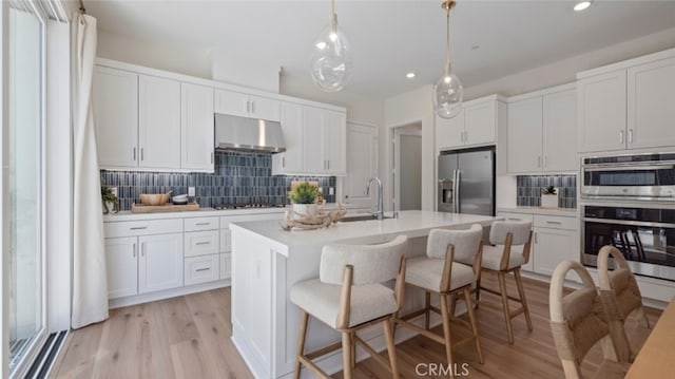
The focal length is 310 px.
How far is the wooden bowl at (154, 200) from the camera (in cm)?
327.9
